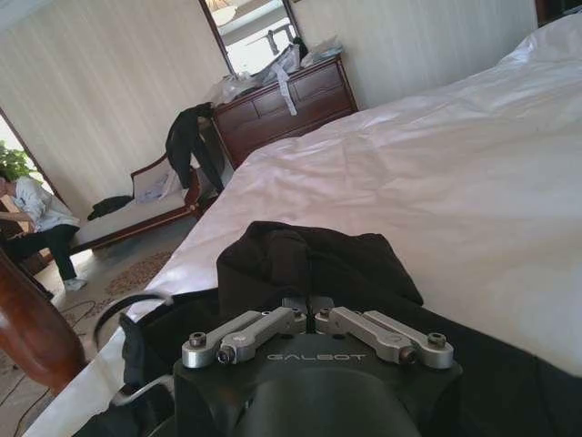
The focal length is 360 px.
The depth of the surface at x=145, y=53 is three hundred thirty-one centimetres.
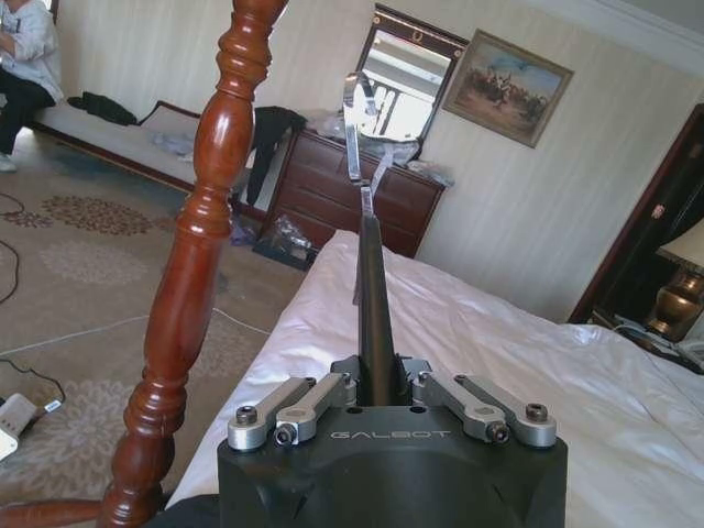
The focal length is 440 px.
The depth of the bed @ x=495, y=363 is one hundred fifteen centimetres.
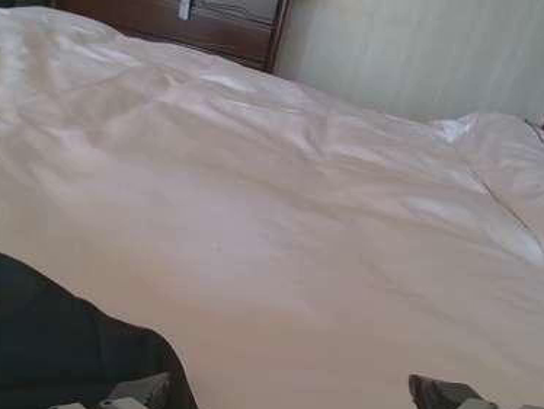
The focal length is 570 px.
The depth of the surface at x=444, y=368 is thirty-seven centimetres.
